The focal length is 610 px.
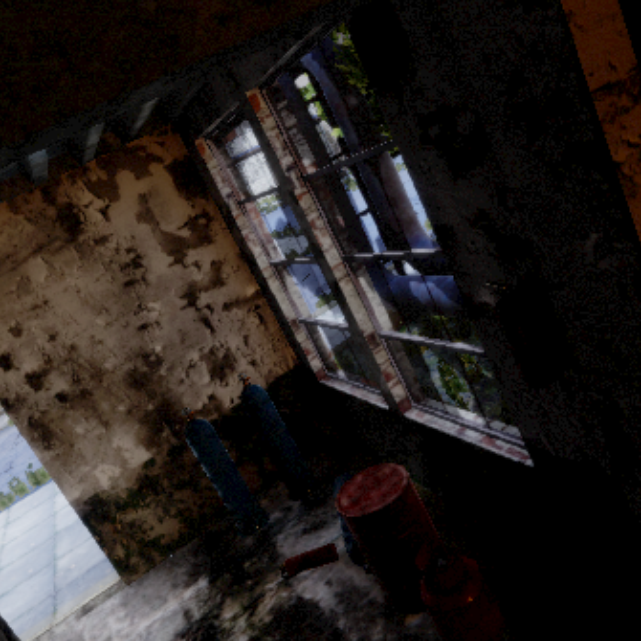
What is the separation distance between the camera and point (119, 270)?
697 centimetres

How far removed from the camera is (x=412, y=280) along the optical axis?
9147mm

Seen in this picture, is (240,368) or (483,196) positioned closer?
(483,196)

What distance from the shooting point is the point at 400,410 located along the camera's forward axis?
228 inches

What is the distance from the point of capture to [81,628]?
685 cm

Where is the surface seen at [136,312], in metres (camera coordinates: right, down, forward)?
(-2.15, -0.08, 7.08)

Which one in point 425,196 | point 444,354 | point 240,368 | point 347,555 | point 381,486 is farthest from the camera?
point 444,354

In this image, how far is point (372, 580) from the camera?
5.44 metres

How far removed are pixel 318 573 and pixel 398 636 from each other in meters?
1.30

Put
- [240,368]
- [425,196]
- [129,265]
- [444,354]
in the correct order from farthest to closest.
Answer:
1. [444,354]
2. [240,368]
3. [129,265]
4. [425,196]

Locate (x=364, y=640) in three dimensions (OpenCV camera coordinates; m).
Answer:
(0.35, 2.57, 4.85)

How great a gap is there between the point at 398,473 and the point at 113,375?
3740 millimetres

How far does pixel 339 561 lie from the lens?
589 centimetres

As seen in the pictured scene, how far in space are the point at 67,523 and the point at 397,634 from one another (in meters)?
7.36

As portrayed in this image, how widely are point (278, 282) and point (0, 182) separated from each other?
313cm

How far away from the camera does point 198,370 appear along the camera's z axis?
741 cm

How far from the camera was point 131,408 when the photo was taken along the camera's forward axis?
7121 mm

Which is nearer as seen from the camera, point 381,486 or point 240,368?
point 381,486

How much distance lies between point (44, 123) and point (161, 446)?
6187mm

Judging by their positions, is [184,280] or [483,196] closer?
[483,196]

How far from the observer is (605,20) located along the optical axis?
2101 mm

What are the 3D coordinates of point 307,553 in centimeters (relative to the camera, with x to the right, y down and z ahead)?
(-14, 230, 594)

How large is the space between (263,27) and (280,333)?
20.0 ft
